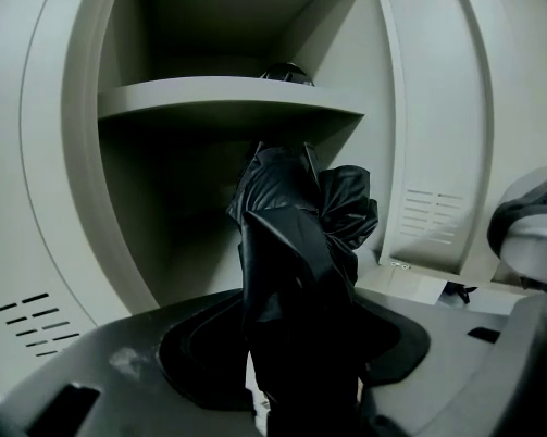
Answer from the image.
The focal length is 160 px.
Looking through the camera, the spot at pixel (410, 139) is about 128 mm away.
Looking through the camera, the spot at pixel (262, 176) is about 131 mm away.
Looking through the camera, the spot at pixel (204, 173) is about 429 mm away.
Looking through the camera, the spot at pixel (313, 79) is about 225 mm away.
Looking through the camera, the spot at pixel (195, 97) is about 100 mm away.
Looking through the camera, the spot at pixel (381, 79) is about 131 mm away.
